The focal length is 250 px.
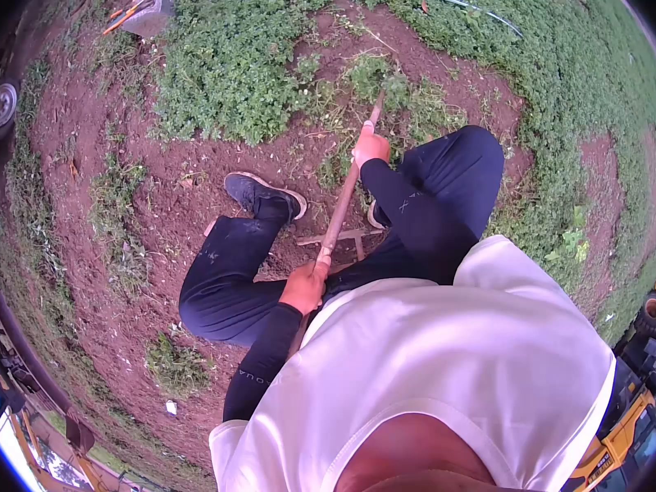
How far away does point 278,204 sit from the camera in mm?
692

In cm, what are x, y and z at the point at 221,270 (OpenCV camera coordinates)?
(-23.8, 5.4, 52.5)

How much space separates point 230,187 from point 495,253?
0.722 meters

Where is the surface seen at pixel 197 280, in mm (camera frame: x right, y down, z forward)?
(-291, 77, 506)

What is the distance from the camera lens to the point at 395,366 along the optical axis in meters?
0.182

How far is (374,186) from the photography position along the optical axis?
0.464 m

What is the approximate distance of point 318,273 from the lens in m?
0.438

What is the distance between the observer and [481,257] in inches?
9.63

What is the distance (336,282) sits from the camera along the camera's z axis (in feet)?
1.525

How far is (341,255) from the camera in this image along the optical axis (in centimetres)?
85.4

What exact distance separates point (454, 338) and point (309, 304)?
273 millimetres

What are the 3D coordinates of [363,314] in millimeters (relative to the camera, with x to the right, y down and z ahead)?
(40, 77, 274)

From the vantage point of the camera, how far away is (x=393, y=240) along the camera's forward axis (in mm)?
465

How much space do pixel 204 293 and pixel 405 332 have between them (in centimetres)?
41.5

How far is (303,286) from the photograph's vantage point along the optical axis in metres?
0.414

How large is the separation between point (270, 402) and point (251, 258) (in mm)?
408

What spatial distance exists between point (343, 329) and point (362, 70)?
474mm
